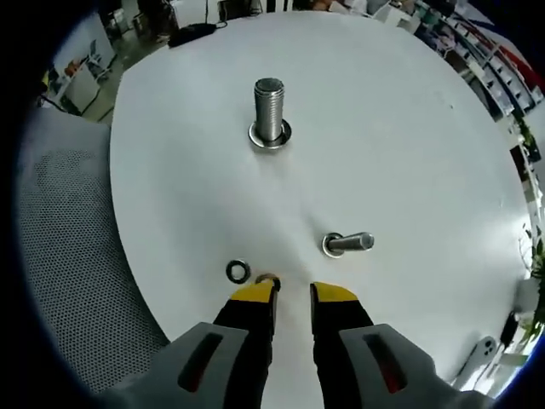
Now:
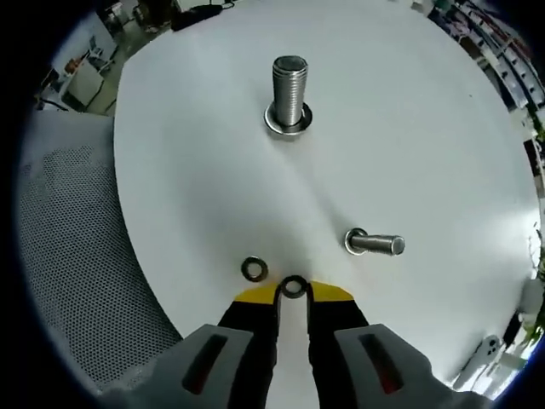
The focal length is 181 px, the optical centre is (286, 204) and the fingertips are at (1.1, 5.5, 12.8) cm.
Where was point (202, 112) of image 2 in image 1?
[191, 126]
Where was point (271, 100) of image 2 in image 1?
[254, 117]
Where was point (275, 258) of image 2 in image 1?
[257, 261]
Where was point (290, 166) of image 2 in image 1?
[272, 176]
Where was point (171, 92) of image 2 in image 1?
[164, 106]
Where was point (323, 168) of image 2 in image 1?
[301, 177]
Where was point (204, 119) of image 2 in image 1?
[194, 133]
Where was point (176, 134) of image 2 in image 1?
[167, 145]
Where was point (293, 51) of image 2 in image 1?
[276, 71]
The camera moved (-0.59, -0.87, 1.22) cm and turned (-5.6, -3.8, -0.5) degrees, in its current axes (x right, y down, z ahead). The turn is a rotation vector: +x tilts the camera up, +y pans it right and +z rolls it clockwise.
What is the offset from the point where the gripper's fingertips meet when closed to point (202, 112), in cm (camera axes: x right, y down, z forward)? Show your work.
Same point in image 1: (191, 126)
Lens distortion: too large to triangulate
Estimated depth ≈ 14.5 cm
Right of the camera ≈ -8.2 cm
Down from the camera ≈ -9.0 cm
Offset = (right, down, depth) - fingertips = (-8.2, -9.0, 14.5) - (1.1, 5.5, 12.8) = (-9.3, -14.5, 1.7) cm
Between the fingers? no
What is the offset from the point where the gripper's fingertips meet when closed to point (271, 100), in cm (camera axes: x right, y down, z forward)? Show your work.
Same point in image 1: (254, 117)
Lens distortion: too large to triangulate
Estimated depth ≈ 14.7 cm
Right of the camera ≈ -1.4 cm
Down from the camera ≈ -9.7 cm
Offset = (right, down, depth) - fingertips = (-1.4, -9.7, 14.7) - (1.1, 5.5, 12.8) = (-2.5, -15.2, 1.9) cm
Between the fingers? no
